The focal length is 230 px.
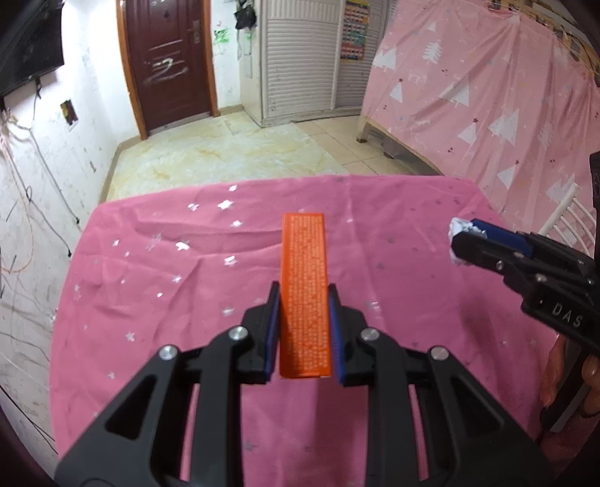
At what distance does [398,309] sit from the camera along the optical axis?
0.566 ft

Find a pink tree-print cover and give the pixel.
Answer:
(488, 113)

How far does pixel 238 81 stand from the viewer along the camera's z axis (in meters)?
1.99

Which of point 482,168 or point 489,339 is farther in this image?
point 482,168

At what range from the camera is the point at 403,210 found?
0.25m

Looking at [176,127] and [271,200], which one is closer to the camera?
[271,200]

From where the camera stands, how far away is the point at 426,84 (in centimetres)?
110.4

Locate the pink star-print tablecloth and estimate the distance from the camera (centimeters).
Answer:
[169,281], 17.4 centimeters

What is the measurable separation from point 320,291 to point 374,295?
92 millimetres

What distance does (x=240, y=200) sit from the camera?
9.42 inches

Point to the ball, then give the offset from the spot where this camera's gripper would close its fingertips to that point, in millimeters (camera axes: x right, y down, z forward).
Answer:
[460, 227], offset (107, -41, 0)

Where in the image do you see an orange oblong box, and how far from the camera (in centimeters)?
(304, 255), 11.8 centimeters

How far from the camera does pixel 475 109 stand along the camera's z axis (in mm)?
919

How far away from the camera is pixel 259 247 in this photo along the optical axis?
203mm

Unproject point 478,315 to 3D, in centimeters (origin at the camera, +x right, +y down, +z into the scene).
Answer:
(16.8, 7.6, 16.5)

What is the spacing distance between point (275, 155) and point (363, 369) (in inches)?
68.47

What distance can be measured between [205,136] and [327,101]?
1.25 metres

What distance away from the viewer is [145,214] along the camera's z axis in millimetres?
219

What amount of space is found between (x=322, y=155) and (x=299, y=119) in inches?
25.90

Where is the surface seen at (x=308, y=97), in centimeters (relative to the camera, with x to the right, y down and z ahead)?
(5.1, -133.2, 192.4)

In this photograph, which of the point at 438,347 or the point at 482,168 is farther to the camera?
the point at 482,168
